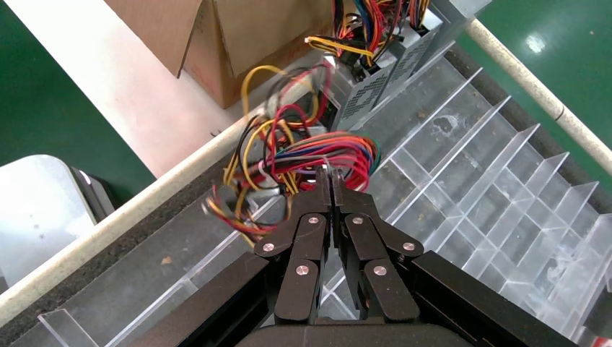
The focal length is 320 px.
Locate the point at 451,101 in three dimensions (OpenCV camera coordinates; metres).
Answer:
(0.293, -0.154, 0.641)

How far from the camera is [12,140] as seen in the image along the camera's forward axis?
128.5 cm

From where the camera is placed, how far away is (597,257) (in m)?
0.57

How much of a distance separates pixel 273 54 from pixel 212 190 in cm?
25.3

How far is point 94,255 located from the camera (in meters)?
0.40

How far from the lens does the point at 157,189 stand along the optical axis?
0.42 metres

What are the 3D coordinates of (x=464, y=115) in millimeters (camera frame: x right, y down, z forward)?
(318, -125, 638)

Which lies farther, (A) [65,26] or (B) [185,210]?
(A) [65,26]

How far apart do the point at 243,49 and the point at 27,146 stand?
1.34 meters

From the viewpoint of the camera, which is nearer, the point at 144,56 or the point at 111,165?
the point at 144,56

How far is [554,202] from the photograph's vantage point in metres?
0.61

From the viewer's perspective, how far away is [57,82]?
1.38 meters

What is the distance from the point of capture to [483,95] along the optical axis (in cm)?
66.6

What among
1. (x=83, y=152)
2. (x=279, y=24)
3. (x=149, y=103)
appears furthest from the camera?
(x=83, y=152)

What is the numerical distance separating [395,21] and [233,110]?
37.6 centimetres

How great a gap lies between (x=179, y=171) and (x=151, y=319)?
0.21 metres

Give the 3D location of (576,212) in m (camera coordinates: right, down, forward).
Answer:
(0.522, 0.068, 0.606)

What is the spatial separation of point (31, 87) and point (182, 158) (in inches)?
49.61

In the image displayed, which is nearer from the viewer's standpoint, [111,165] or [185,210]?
[185,210]

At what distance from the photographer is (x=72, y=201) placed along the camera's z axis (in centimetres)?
98.9

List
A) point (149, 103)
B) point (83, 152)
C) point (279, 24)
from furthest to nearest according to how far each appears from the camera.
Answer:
1. point (83, 152)
2. point (149, 103)
3. point (279, 24)

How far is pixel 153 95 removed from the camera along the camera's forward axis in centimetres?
63.3

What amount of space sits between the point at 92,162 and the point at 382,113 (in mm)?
1286
